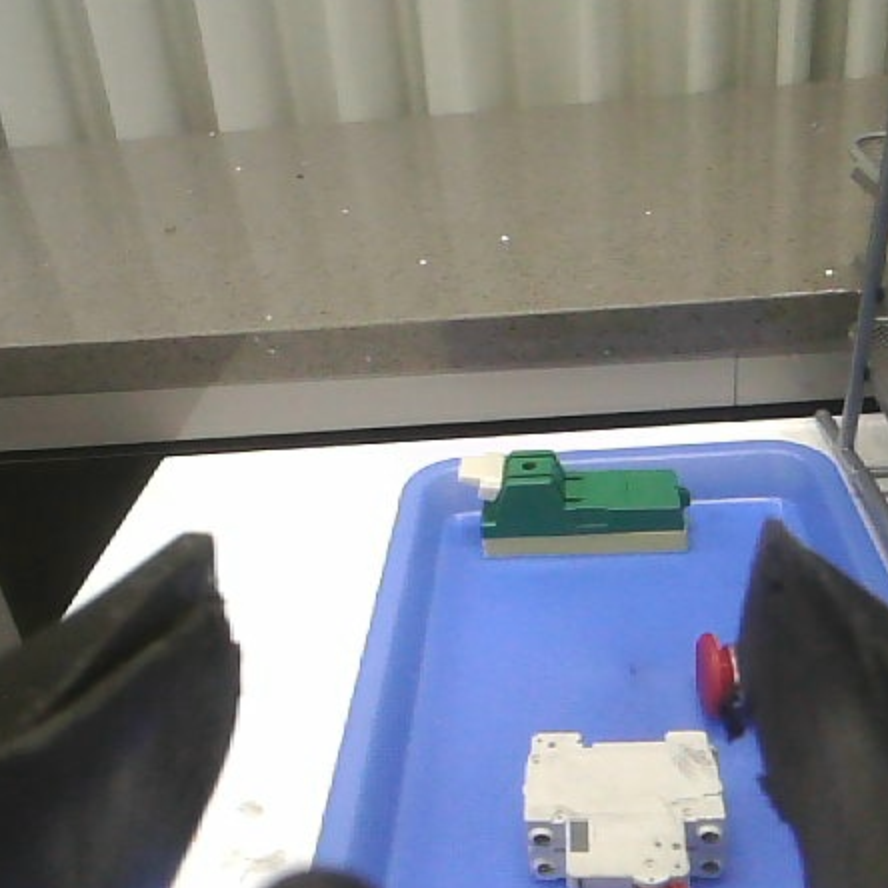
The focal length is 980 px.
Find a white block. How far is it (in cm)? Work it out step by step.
Pixel: (627, 809)
Edges: (525, 820), (727, 817)
Span in pixels = sqrt((727 - 525)^2 + (820 - 817)^2) = 202 px
Real span: about 7.6 cm
Distance = focal length * real span / span in pixels = 980 * 7.6 / 202 = 36.9 cm
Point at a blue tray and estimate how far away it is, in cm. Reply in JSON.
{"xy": [439, 707], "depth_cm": 48.0}
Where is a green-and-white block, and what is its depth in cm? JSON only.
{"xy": [581, 509], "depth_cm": 56.0}
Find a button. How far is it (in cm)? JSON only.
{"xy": [717, 677], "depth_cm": 44.2}
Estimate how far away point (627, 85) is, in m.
1.233
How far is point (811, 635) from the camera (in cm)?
9.6
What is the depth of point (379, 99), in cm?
124.1
